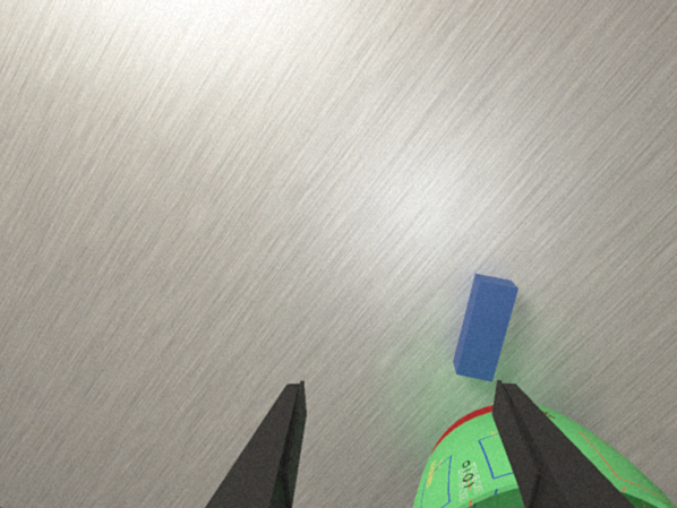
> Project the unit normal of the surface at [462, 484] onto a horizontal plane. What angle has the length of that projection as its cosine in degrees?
3 deg
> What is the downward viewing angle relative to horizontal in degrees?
76 deg
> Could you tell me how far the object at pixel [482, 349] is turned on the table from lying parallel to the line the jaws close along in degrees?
80 deg
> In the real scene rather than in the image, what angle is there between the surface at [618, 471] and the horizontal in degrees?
87 deg
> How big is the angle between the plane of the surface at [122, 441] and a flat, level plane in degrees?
0 deg
